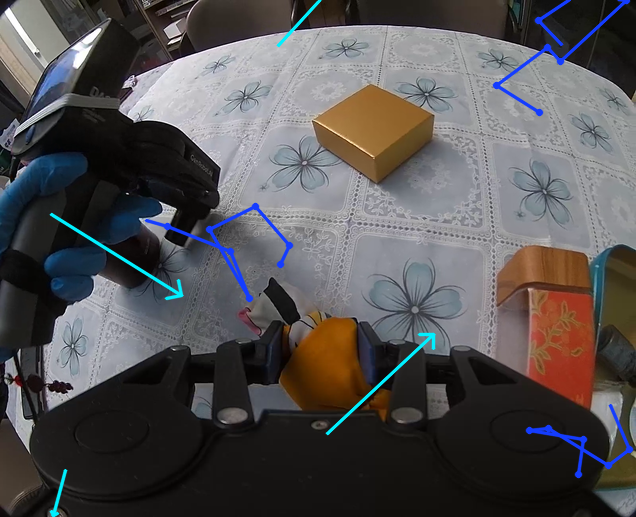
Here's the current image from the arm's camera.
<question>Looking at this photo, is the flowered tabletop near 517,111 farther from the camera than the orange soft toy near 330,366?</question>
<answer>yes</answer>
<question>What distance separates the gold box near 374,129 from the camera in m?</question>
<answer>0.255</answer>
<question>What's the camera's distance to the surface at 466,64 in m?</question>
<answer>0.336</answer>
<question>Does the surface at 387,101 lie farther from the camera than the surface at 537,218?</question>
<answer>yes</answer>
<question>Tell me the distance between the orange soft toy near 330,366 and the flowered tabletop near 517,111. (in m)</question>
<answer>0.374</answer>
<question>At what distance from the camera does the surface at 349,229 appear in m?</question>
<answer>0.259</answer>
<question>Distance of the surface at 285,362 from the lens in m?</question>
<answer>0.125</answer>
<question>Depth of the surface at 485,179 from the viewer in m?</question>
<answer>0.253</answer>
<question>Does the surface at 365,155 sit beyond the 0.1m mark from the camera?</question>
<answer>yes</answer>
